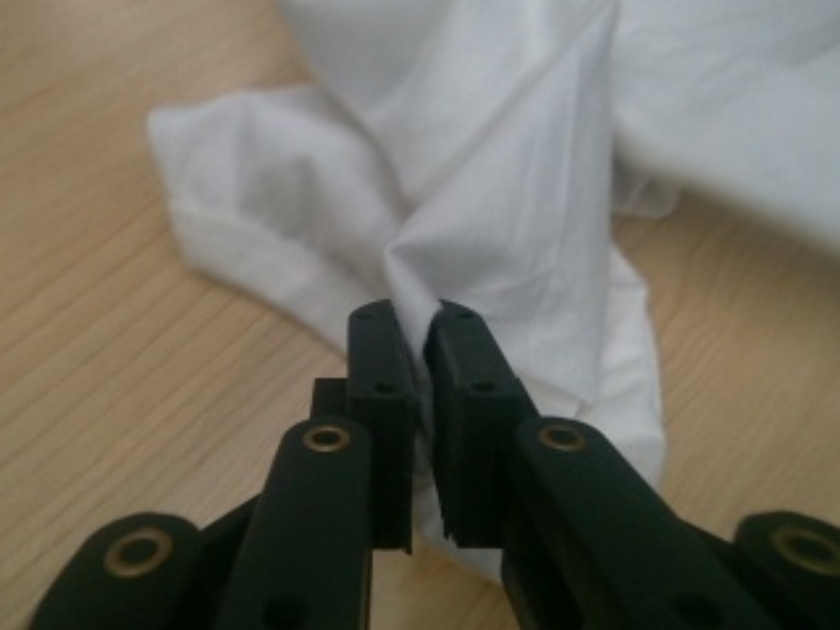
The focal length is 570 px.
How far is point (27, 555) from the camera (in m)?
0.131
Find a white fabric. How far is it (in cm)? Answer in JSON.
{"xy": [402, 182], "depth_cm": 16.5}
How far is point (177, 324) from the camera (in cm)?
16.0
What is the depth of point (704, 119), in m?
0.168
